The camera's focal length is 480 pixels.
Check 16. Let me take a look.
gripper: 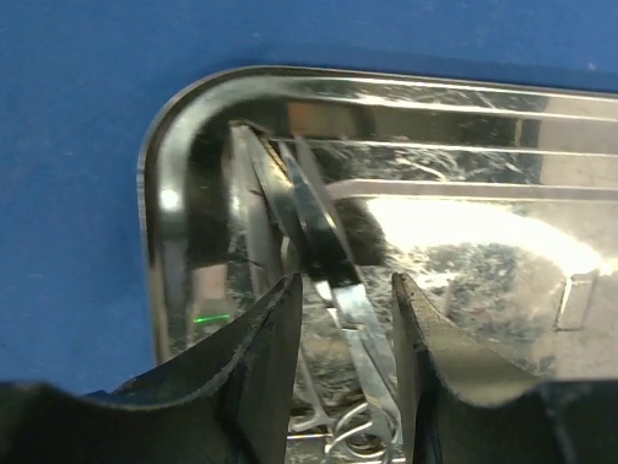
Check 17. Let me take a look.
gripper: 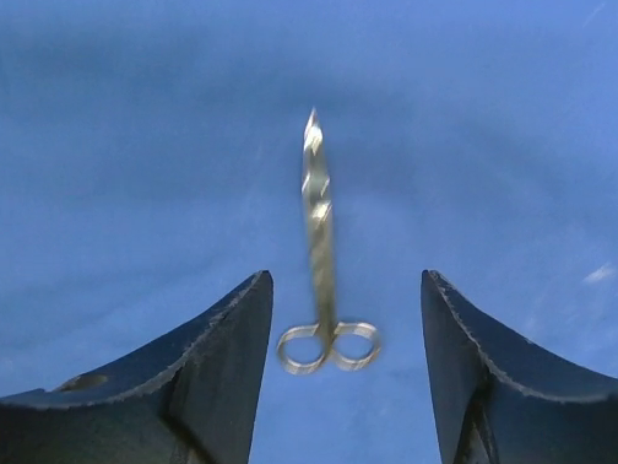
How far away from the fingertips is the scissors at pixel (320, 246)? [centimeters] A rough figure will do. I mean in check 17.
Approx. 8 centimeters.
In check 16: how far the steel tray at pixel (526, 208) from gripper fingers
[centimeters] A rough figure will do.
Approx. 7 centimeters.
